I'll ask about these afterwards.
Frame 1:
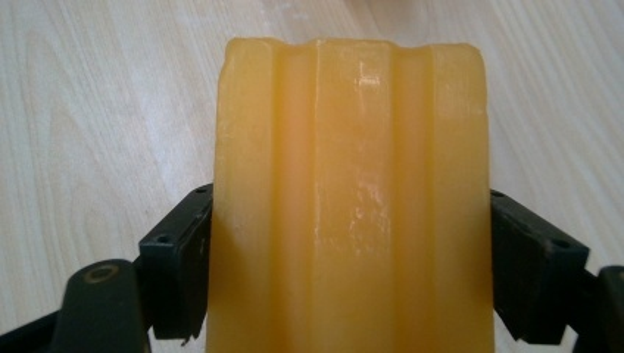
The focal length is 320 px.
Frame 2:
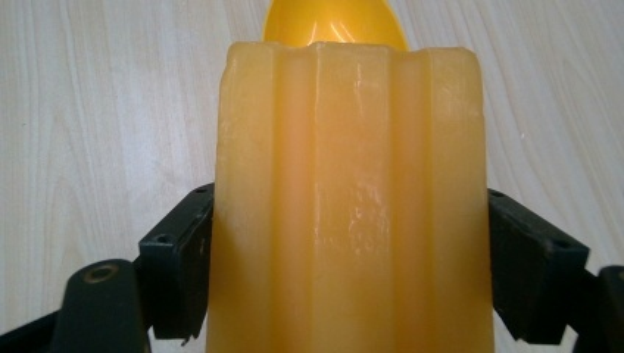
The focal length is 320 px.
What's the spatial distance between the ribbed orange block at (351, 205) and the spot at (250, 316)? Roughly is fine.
4cm

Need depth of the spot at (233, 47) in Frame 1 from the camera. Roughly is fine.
8cm

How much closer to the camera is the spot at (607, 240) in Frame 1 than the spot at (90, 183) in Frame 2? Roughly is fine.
5cm

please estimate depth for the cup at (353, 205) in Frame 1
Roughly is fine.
8cm

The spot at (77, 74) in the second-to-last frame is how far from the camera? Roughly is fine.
15cm

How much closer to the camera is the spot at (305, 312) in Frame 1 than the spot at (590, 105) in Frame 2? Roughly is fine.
16cm

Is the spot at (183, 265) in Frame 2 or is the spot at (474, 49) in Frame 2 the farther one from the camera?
the spot at (474, 49) in Frame 2

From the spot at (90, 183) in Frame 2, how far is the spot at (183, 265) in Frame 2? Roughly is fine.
18cm

